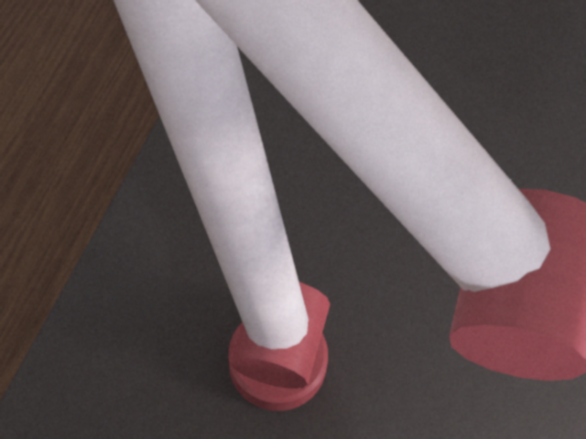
Q: Is the spot at [286, 390] or the spot at [231, 131] the nearer one?
1) the spot at [231, 131] 2) the spot at [286, 390]
A: 1
Q: Need depth of the spot at [314, 306] from the camera.
1) 985 millimetres 2) 3712 millimetres 3) 1912 millimetres
A: 1
Q: Quick one: the spot at [100, 163] nearer the lens than the spot at [482, 139]?
1) No 2) Yes
A: 1
Q: How long would a straight line from the spot at [482, 139] to the spot at [320, 380] be?
1) 312 millimetres 2) 123 millimetres 3) 196 millimetres
A: 1
